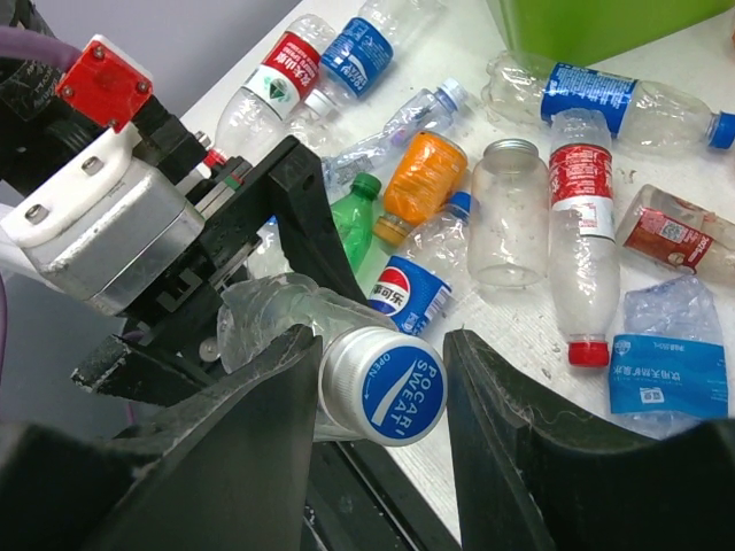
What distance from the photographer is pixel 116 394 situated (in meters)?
0.194

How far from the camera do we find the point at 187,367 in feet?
0.721

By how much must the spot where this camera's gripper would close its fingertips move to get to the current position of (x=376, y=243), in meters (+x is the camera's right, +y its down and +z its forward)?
(0.006, -0.052, 0.393)

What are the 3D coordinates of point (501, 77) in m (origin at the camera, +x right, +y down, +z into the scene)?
(0.136, -0.200, 0.496)

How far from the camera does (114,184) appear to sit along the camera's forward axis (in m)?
0.148

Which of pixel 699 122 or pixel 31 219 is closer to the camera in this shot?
pixel 31 219

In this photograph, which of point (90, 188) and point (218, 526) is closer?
point (218, 526)

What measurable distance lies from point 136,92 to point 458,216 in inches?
14.81

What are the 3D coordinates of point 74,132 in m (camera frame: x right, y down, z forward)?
(-0.116, -0.057, 0.202)

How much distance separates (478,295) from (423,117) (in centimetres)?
19.6

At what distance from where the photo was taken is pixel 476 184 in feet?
1.518

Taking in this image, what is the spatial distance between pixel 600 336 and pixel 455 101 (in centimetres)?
28.4

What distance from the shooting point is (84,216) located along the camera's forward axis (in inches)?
5.77

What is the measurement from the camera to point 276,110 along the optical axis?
0.602 metres

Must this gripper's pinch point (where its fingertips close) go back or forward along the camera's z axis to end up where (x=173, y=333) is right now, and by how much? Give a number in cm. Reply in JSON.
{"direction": "forward", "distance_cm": 6.2}

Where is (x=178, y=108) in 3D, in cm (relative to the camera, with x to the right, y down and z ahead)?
(-28.2, -25.1, 75.7)

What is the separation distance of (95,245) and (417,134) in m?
0.404

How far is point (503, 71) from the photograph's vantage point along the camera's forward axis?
1.615 feet

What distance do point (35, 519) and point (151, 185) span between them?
12.8cm

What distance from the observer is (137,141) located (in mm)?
158

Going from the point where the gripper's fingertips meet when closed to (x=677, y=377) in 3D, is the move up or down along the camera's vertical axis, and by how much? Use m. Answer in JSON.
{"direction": "down", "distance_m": 0.062}

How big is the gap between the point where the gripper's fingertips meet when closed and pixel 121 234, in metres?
0.084

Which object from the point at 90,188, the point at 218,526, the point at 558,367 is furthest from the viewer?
the point at 558,367

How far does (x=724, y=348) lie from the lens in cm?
39.3

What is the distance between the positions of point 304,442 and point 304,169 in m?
0.123

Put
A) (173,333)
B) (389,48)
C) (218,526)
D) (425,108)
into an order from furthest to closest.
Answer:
1. (389,48)
2. (425,108)
3. (173,333)
4. (218,526)

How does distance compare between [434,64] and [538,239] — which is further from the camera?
[434,64]
